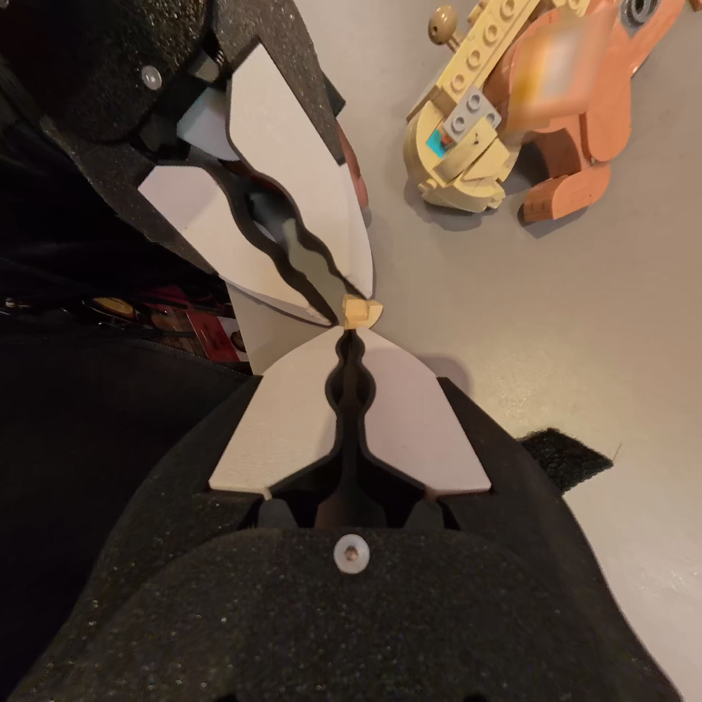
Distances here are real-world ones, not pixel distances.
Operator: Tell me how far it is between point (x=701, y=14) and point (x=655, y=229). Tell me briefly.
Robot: Roughly 9.5 centimeters in a straight line.
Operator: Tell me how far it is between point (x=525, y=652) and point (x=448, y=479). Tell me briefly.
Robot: Roughly 2.9 centimeters in a straight line.
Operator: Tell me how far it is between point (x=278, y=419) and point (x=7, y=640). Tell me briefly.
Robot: Roughly 14.2 centimeters in a straight line.
